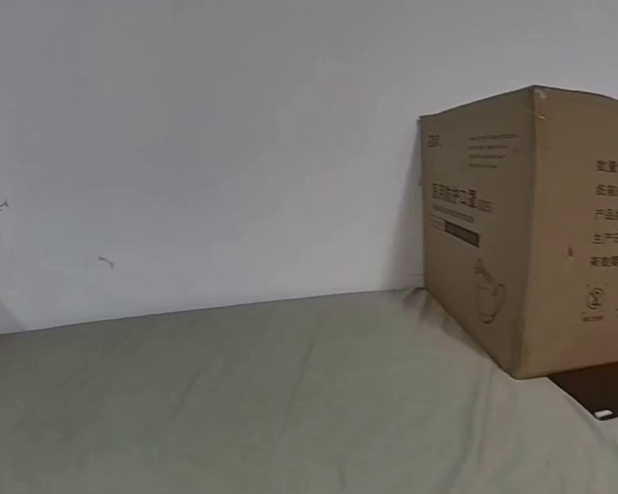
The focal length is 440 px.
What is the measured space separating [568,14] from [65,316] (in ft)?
5.88

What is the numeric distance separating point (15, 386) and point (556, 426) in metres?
1.06

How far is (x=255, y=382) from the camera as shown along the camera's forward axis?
2.470ft

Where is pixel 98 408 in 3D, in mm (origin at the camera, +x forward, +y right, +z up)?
(695, -386, -272)

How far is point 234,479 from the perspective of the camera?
499 millimetres

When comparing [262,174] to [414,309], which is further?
[262,174]

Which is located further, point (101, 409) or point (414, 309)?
point (414, 309)

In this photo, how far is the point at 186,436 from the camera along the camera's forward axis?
1.966ft

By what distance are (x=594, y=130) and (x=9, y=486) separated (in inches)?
41.30

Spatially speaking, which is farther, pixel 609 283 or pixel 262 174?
pixel 262 174

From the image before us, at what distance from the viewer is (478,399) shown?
0.62m

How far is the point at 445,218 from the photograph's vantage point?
1.04 metres

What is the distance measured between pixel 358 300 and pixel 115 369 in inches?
25.12

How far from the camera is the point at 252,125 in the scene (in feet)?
3.79

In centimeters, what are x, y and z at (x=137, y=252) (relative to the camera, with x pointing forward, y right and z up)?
(120.1, -49.0, -0.3)

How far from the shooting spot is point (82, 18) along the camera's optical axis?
1.06 metres

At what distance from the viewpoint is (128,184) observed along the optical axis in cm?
116.5

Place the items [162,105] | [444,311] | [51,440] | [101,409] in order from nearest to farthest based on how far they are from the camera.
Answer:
1. [51,440]
2. [101,409]
3. [444,311]
4. [162,105]

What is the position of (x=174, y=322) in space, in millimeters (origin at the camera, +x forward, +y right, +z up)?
(1115, -358, -189)

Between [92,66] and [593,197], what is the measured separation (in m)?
1.24

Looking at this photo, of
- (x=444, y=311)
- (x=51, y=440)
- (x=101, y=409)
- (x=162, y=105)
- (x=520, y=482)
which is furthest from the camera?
(x=162, y=105)

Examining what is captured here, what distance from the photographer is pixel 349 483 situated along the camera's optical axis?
475 millimetres

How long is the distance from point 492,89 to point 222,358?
1.02m
